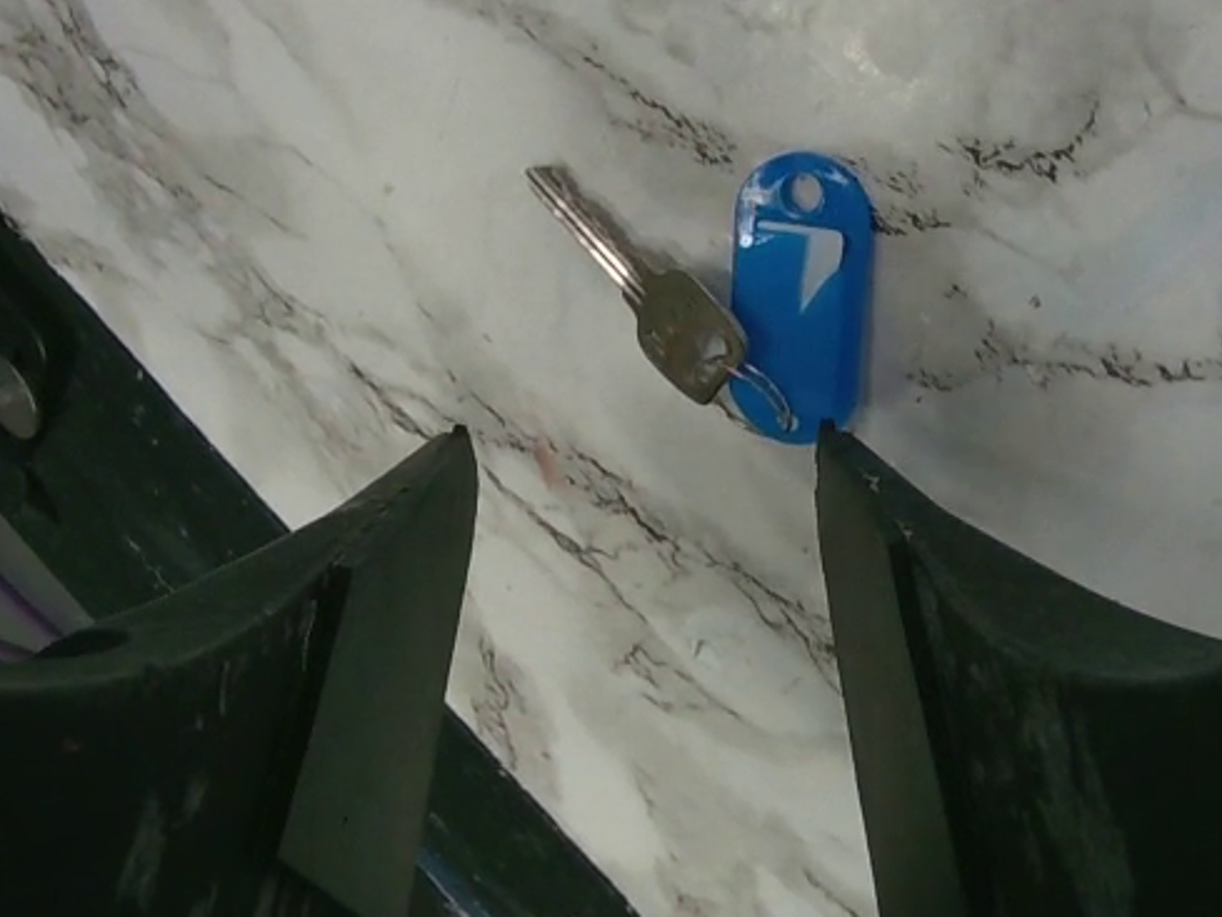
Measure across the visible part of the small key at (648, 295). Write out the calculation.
Actual size ≈ 5.2 cm
Edge pixels: (528, 174), (729, 376)
Size in the image = √((729 - 528)² + (376 - 174)²) = 285 px
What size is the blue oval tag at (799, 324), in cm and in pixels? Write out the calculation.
Actual size ≈ 4.8 cm
Edge pixels: (794, 441), (808, 154)
Size in the image = √((808 - 794)² + (441 - 154)²) = 287 px
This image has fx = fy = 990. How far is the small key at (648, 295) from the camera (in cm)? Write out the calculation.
Depth = focal length × actual size / size in the image = 990 × 5.2 / 285 = 18.1 cm
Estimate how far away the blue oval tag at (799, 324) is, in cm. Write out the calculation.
Depth = focal length × actual size / size in the image = 990 × 4.8 / 287 = 16.6 cm
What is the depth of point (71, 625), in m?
0.356
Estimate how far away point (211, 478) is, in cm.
27.6
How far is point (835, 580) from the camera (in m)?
0.129
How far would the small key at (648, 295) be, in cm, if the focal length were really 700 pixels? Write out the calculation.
Depth = focal length × actual size / size in the image = 700 × 5.2 / 285 = 12.8 cm
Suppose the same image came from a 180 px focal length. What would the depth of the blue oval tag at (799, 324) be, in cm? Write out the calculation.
Depth = focal length × actual size / size in the image = 180 × 4.8 / 287 = 3.0 cm
